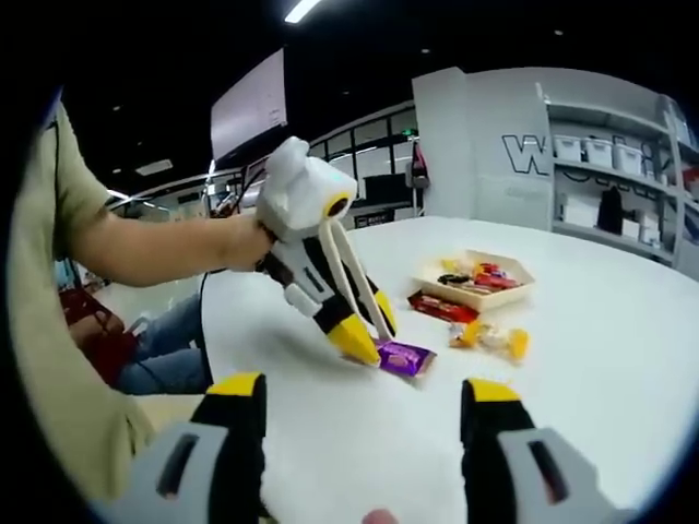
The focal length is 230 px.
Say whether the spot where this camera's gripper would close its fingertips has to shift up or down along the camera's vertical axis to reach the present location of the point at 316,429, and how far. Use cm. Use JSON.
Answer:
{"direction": "down", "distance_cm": 6.0}

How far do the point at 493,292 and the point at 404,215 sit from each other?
2.565 m

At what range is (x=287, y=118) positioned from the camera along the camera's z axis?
58.8cm

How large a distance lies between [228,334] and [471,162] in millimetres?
2775

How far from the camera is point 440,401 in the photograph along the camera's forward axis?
0.510 ft

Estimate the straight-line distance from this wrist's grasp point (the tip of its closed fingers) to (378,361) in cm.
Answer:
6.1

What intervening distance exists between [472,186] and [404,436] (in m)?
2.733

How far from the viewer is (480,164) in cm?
214.1

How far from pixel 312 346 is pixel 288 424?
4.10 inches

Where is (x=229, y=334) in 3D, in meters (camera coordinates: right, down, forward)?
(-0.176, 0.081, 0.268)

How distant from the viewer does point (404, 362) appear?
188 millimetres

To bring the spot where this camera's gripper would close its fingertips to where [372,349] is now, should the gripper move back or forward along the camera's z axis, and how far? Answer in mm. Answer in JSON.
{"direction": "forward", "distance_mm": 55}

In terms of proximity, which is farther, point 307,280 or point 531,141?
point 531,141

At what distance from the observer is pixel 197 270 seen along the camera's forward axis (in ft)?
0.678

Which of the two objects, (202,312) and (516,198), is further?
(516,198)

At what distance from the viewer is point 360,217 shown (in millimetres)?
2465

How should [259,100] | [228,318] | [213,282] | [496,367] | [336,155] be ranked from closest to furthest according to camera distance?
[496,367] → [228,318] → [213,282] → [259,100] → [336,155]

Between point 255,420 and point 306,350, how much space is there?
16.3 centimetres

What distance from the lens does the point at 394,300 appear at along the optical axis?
0.329m

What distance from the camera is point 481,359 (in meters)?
0.191

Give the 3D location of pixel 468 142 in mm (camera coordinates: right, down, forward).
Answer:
(1250, -1538, 2118)

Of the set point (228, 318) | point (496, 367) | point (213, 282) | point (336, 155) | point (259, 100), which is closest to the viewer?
point (496, 367)

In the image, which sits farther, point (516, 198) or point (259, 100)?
point (516, 198)

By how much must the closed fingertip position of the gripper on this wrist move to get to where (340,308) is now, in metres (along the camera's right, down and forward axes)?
(-0.027, -0.029, 0.054)

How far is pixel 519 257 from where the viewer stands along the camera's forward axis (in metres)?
0.464

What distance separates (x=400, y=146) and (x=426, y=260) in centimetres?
371.7

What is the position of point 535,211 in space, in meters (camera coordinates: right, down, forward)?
(1.902, -0.693, 1.878)
